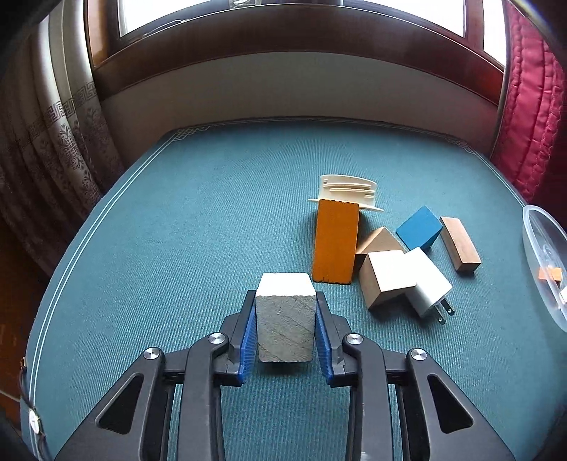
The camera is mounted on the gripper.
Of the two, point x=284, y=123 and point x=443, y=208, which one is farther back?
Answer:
Point x=284, y=123
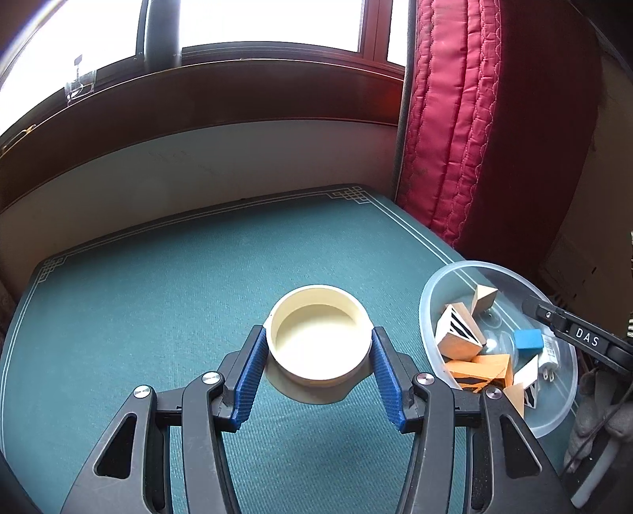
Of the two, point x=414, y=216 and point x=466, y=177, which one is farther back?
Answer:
Point x=414, y=216
